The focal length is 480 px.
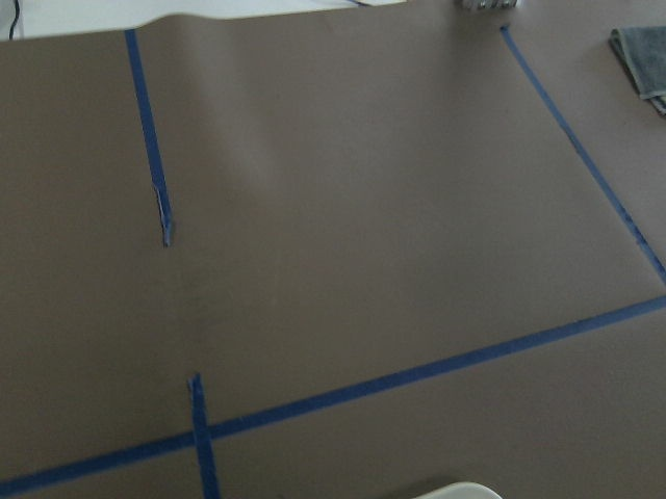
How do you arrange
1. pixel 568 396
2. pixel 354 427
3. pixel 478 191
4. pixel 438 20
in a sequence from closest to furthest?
pixel 354 427
pixel 568 396
pixel 478 191
pixel 438 20

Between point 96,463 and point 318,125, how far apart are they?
0.317 meters

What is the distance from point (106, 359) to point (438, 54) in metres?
0.428

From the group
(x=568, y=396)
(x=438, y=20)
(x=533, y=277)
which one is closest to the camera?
(x=568, y=396)

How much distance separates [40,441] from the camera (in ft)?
0.985

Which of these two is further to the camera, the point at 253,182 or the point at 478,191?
the point at 478,191

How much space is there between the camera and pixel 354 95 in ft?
1.536

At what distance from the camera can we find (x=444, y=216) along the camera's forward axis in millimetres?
418

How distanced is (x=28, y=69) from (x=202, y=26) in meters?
0.163

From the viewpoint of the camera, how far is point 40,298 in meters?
0.340

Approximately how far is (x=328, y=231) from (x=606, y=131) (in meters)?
0.317

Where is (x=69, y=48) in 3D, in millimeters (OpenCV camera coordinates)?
(-246, -190, 449)

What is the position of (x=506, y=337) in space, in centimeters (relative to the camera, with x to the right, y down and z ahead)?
(13.4, 6.6, 37.5)

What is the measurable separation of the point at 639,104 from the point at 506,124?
16.8 centimetres

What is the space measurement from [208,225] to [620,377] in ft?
1.123

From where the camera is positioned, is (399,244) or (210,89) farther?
(210,89)

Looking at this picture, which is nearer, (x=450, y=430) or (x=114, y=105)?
(x=450, y=430)

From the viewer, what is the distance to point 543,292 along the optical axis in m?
0.397

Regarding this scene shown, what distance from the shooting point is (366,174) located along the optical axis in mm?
427

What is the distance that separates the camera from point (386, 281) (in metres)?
0.382

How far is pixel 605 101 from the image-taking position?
514 mm

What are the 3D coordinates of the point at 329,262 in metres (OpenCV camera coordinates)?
(-0.003, 0.008, 0.383)

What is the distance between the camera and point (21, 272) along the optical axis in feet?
1.139
